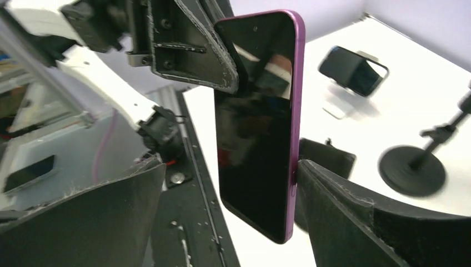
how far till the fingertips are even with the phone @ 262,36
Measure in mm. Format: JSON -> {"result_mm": 39}
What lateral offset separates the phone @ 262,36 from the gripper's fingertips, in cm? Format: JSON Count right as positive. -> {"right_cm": 1.8}
